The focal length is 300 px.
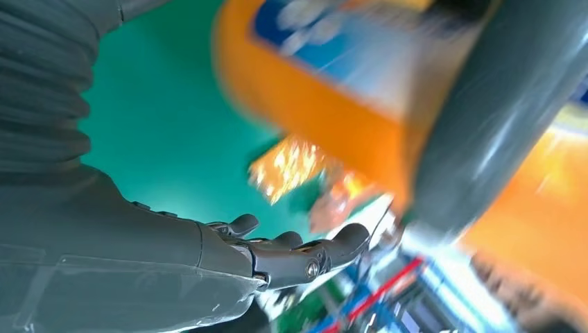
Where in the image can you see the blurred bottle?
(326, 98)

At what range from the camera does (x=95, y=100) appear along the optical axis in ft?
0.857

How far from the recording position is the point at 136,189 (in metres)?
0.353

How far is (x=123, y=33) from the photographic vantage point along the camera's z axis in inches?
9.45

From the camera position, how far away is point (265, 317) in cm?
81.9

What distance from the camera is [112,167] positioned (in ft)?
1.038

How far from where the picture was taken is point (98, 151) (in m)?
0.294
